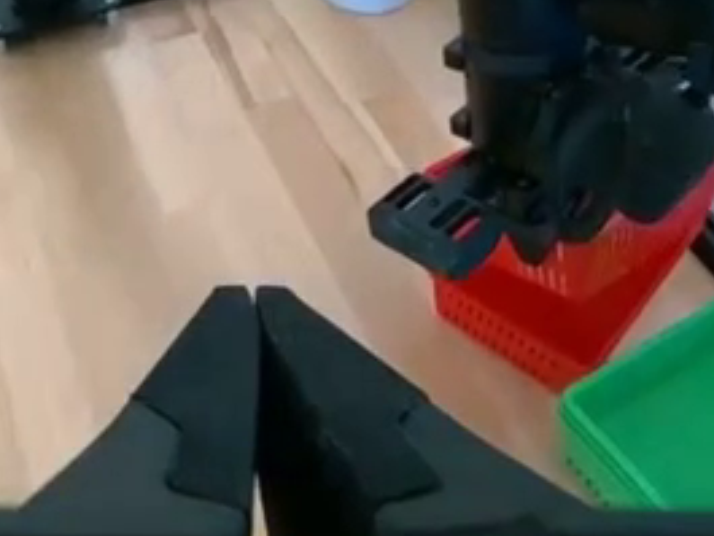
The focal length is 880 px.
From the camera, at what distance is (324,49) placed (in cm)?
76.8

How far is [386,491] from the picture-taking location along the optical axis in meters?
0.07

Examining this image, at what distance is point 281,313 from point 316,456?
0.98 inches

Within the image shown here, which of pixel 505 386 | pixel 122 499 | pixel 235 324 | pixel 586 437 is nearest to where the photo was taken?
pixel 122 499

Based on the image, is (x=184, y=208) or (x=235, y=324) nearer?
(x=235, y=324)

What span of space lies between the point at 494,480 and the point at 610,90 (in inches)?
14.38

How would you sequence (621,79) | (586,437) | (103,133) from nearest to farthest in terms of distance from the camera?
(621,79) → (586,437) → (103,133)

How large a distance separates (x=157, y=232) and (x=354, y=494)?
0.58m

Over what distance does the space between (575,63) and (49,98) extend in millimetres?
464

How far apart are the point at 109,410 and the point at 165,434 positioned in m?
0.50

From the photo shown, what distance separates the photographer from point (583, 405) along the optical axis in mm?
534

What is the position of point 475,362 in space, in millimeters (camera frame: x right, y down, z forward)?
(73, 60, 601)

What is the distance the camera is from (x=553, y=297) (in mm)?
564

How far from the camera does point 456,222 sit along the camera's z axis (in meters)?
0.43

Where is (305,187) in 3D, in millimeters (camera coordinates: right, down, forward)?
(-41, -62, 672)

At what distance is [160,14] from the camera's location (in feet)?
2.56

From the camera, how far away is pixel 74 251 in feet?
2.02

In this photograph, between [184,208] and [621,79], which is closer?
[621,79]

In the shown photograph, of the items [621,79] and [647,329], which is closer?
[621,79]

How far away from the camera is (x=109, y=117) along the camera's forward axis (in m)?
0.70

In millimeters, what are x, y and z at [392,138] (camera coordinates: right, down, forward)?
(25, -103, 711)

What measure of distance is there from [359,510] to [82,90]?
0.70m

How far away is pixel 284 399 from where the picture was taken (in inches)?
3.47
